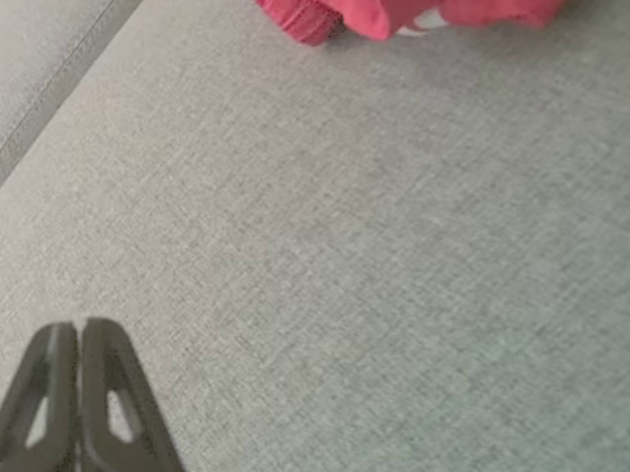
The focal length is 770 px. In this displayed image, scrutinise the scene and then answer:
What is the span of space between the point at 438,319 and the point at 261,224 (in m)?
0.069

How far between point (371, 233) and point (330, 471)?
62mm

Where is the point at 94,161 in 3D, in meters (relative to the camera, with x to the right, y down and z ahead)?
(-0.096, -0.034, 0.337)

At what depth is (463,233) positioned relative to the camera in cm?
19.5

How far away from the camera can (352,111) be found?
0.239 metres

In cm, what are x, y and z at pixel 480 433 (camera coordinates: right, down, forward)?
(3.2, 4.0, 16.8)

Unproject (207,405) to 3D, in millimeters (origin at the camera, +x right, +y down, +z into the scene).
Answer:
(-28, 46, 209)

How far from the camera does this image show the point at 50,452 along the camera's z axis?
0.075 metres

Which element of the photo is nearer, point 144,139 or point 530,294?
point 530,294

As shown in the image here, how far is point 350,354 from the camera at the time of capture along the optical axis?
19.3cm

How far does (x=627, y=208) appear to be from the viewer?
17.8 cm

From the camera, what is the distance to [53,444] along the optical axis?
76 millimetres

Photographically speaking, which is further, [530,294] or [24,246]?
[24,246]

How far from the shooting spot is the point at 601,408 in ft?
0.525

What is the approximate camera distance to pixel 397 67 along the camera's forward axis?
0.238m

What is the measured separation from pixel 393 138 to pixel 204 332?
0.074 meters

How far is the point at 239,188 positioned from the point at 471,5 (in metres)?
0.084

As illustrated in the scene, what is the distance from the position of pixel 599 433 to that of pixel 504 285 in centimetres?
3.7

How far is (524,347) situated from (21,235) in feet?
0.819

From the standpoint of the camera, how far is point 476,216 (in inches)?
7.69
